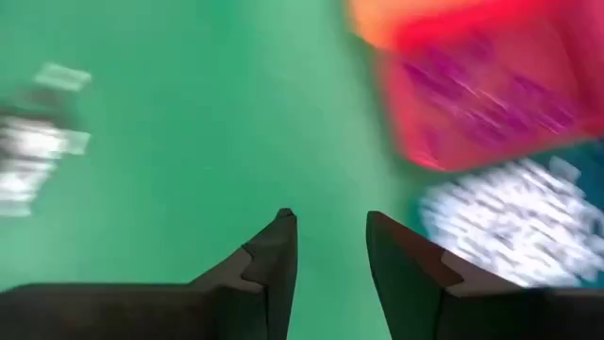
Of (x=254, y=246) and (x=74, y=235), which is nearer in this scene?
(x=254, y=246)

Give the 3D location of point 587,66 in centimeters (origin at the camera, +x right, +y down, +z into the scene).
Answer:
(24.4, -9.0, 26.0)

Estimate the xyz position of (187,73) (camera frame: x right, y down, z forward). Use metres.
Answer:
(-0.130, -0.108, 0.336)

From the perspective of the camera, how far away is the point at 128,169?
32.4 centimetres

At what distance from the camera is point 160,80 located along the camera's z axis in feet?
1.101

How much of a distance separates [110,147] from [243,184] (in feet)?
0.498

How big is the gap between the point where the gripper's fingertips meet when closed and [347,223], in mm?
203

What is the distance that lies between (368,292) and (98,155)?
31.8 cm

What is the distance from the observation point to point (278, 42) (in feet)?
1.102

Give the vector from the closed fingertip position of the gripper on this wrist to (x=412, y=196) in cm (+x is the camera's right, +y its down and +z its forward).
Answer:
(9.7, 0.7, 19.1)

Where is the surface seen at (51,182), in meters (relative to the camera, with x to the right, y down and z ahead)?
(-0.274, 0.013, 0.325)

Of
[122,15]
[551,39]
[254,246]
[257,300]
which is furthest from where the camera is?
[122,15]

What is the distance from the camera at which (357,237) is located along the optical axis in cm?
30.5

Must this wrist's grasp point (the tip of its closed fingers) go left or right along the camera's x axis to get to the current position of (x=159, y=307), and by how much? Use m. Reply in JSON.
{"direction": "left", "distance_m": 0.027}

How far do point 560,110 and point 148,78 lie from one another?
417mm

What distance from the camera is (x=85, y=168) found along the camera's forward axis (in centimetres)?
32.6

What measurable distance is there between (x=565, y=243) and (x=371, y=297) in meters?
0.187

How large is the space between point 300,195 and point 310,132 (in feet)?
0.218

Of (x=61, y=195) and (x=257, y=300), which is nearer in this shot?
(x=257, y=300)

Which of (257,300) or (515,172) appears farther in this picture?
(515,172)

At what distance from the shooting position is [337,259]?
0.303m

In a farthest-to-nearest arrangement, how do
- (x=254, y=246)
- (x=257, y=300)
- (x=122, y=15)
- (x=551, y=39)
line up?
(x=122, y=15) → (x=551, y=39) → (x=254, y=246) → (x=257, y=300)

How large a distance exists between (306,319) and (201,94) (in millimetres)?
258

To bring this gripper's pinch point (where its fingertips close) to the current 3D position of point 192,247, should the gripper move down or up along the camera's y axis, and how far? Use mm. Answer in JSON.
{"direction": "down", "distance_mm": 60}

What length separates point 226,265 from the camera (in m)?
0.066

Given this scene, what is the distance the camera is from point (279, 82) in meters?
0.330

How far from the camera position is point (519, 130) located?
0.288 metres
